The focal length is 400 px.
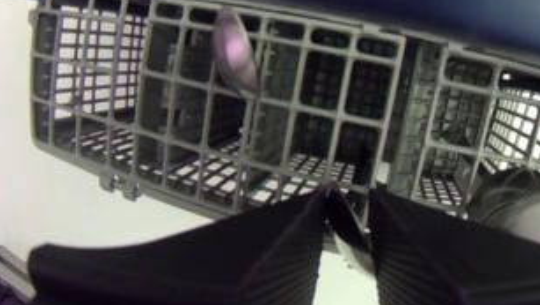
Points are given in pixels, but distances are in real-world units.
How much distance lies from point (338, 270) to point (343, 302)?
2.7 centimetres

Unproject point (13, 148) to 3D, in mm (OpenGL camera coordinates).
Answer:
(-262, -7, -344)

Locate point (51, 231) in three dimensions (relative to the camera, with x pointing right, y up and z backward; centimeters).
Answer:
(-21.6, -8.3, -34.6)

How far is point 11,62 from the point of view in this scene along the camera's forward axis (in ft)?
1.065

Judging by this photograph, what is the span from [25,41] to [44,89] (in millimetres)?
211

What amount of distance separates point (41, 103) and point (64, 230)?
22.2cm

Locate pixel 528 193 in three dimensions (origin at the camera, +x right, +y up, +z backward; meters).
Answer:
(0.076, -0.015, -0.101)

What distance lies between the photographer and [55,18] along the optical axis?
147mm

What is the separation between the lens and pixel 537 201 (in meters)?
0.098

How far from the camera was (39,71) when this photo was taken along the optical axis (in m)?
0.156

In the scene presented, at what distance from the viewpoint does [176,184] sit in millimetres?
152

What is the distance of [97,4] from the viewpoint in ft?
0.461

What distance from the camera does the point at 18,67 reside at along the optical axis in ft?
1.056

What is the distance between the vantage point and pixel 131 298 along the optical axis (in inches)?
1.78

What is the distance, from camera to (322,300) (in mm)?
270
